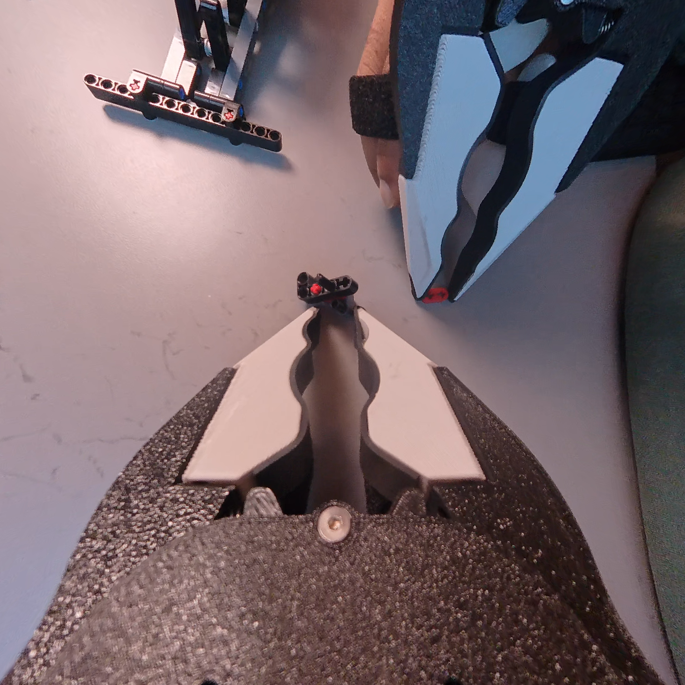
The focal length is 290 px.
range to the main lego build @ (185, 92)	6 in
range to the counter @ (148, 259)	6 in
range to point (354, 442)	6 in
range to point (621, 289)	8 in
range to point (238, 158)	7 in
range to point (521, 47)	4 in
